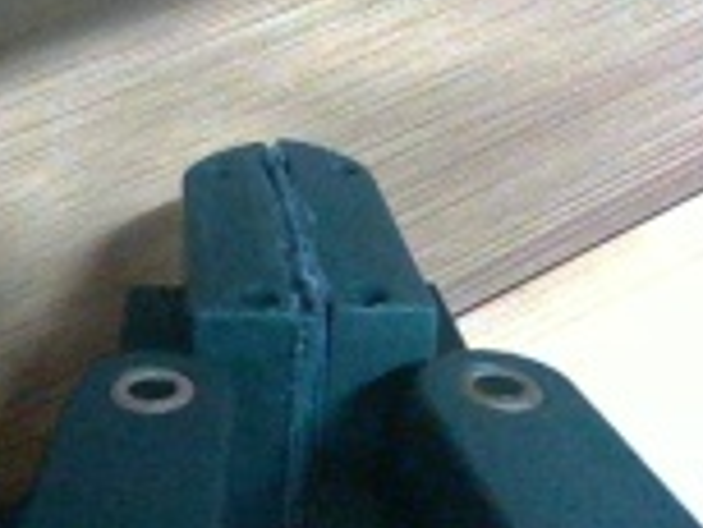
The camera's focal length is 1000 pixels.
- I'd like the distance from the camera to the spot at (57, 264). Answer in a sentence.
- It's roughly 11.3 cm from the lens.
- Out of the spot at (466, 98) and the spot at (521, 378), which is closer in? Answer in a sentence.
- Pretty sure it's the spot at (521, 378).
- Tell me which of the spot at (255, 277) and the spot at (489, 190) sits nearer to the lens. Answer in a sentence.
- It looks like the spot at (255, 277) is nearer.
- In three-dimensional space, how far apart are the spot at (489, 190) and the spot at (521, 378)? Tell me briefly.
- approx 5.5 cm
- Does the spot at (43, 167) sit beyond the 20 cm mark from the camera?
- No.
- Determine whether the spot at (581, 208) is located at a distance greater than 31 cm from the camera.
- No.
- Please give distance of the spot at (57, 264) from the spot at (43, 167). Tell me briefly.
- 1.4 cm or so.
